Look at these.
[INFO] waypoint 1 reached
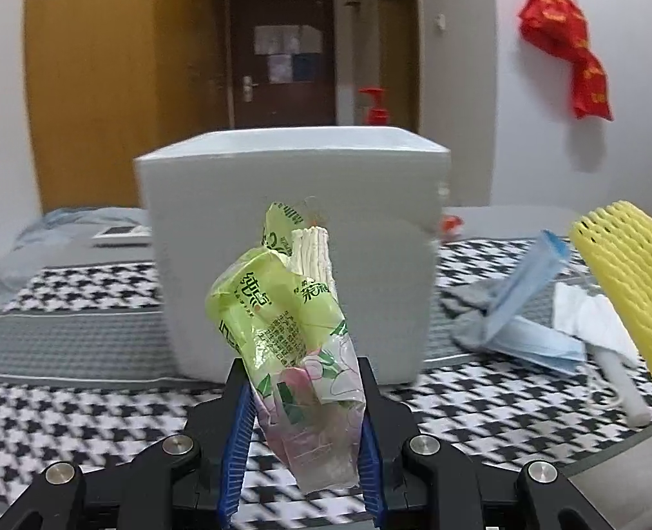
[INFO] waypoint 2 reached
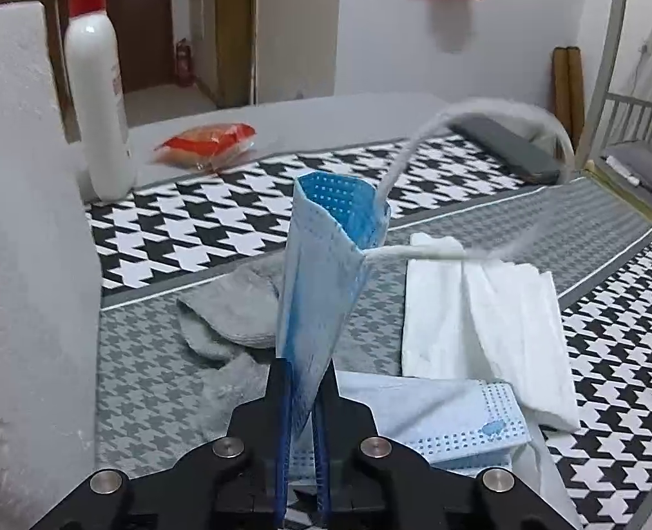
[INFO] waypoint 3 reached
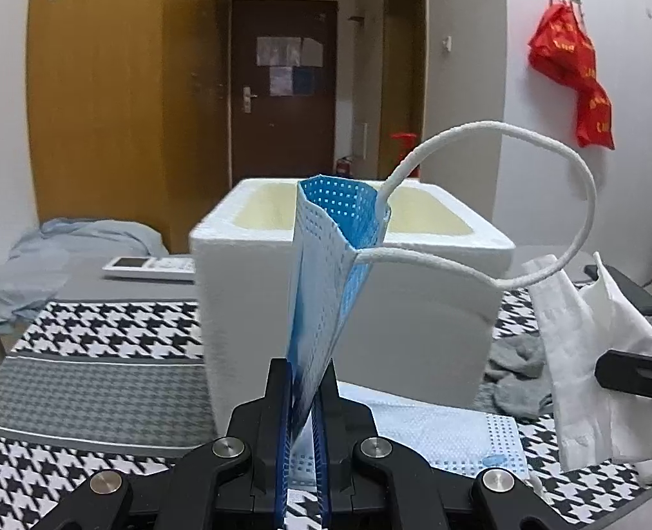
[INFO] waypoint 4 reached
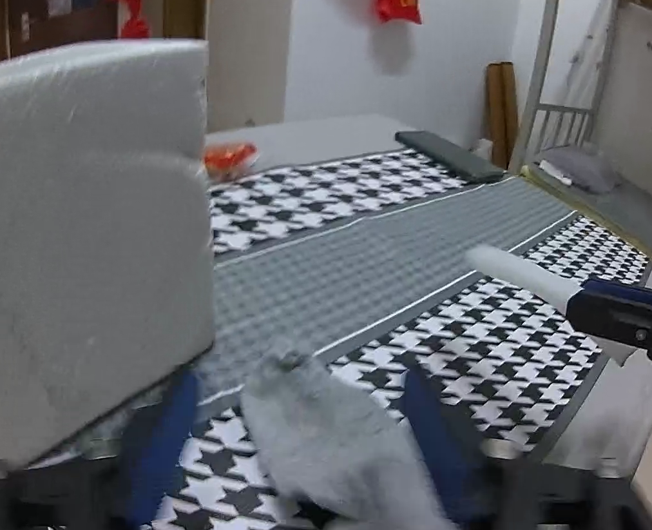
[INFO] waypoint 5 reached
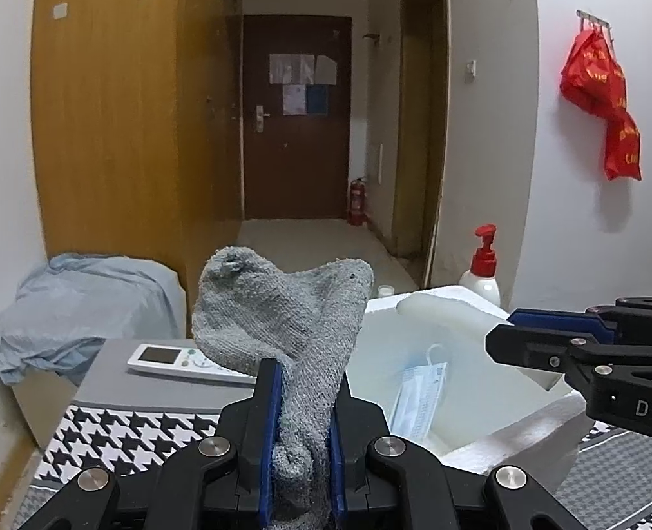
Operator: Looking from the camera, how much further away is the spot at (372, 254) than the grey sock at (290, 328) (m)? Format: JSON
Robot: {"result_m": 2.969}
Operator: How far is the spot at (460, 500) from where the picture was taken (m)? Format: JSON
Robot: {"result_m": 0.067}
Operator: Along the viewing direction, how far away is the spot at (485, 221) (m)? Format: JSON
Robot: {"result_m": 1.692}
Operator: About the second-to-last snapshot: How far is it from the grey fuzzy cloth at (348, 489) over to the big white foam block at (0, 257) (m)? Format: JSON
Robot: {"result_m": 0.168}
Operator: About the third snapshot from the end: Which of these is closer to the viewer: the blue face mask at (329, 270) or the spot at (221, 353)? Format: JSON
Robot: {"result": "blue face mask at (329, 270)"}
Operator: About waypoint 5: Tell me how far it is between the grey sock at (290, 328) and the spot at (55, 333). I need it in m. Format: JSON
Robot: {"result_m": 1.096}
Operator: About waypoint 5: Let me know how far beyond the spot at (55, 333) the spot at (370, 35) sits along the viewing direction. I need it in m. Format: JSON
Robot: {"result_m": 2.164}
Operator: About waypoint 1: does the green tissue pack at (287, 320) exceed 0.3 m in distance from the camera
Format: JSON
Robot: {"result": false}
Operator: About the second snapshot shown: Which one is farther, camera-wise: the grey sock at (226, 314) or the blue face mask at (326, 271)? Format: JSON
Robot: {"result": "grey sock"}
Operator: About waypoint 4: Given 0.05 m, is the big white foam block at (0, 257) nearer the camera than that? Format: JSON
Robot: {"result": false}
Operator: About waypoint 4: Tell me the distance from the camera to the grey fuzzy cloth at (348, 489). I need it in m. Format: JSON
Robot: {"result_m": 0.159}
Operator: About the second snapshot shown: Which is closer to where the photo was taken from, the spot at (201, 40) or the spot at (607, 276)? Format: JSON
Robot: {"result": "spot at (607, 276)"}
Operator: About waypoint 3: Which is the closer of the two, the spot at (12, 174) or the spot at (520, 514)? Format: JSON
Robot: {"result": "spot at (520, 514)"}
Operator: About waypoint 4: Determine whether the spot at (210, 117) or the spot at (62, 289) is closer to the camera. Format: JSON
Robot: {"result": "spot at (62, 289)"}
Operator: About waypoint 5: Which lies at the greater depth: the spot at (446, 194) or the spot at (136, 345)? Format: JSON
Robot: {"result": "spot at (446, 194)"}
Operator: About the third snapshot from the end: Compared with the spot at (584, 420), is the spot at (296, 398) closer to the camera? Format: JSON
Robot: {"result": true}
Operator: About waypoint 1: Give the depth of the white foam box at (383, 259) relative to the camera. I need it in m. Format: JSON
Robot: {"result_m": 0.230}
